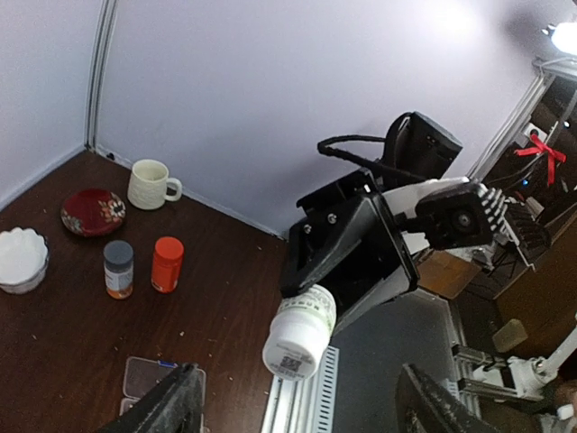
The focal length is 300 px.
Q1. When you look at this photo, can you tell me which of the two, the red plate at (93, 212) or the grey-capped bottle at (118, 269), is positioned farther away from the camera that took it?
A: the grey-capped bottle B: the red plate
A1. B

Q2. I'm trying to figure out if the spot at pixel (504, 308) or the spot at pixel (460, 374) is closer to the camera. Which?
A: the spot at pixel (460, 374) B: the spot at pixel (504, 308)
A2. A

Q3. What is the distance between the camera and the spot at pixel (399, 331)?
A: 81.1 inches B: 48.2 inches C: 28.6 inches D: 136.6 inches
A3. C

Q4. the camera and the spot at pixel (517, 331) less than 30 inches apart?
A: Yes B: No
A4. B

